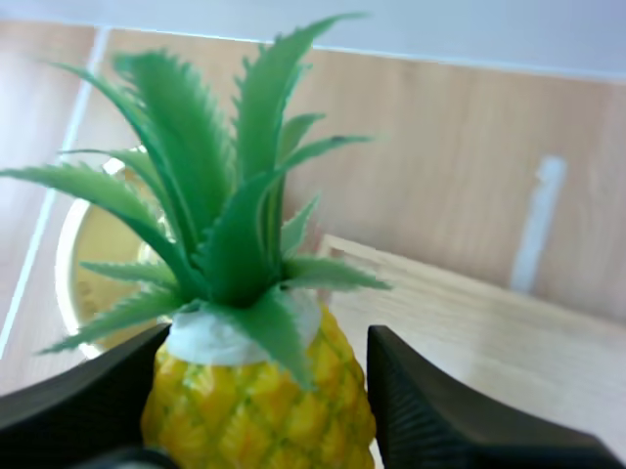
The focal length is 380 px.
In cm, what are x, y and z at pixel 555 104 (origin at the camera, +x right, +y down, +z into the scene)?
(15.7, -8.8, 24.6)

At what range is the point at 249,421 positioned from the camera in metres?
0.080

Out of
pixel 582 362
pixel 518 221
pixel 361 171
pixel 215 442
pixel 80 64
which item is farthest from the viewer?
pixel 80 64

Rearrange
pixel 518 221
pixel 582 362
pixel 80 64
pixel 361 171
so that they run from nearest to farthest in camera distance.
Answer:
1. pixel 582 362
2. pixel 518 221
3. pixel 361 171
4. pixel 80 64

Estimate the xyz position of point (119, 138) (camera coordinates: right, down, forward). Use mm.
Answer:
(-195, -100, 375)

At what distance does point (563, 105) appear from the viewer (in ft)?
0.800

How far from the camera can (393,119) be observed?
282 millimetres

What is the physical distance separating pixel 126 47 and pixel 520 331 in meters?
0.437

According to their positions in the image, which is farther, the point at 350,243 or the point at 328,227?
the point at 328,227

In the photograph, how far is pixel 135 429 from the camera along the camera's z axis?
0.311ft

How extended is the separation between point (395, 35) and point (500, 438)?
27.5 cm

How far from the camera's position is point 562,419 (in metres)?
0.218

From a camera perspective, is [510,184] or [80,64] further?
[80,64]

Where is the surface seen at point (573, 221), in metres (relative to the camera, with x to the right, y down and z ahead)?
(0.161, -0.011, 0.235)

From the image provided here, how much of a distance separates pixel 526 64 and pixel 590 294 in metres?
0.156

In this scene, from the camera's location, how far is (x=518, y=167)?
249 millimetres

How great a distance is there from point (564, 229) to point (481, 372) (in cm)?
10.4

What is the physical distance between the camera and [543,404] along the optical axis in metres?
0.222

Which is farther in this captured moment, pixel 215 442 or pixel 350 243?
pixel 350 243

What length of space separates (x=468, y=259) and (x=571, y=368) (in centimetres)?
8.5

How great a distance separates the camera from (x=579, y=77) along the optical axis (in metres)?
0.243

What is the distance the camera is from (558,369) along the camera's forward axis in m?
0.221

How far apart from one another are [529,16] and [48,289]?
0.463 m
